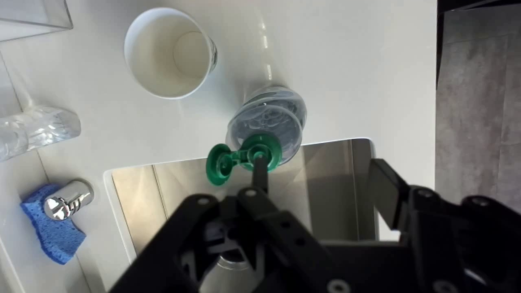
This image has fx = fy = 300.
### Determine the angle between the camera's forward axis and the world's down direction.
~17 deg

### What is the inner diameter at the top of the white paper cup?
~0.080m

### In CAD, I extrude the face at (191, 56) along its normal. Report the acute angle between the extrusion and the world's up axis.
~4 deg

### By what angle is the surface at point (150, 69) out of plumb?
~4 deg

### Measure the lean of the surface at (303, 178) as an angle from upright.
~89 deg

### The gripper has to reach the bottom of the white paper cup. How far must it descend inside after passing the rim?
~0.109m

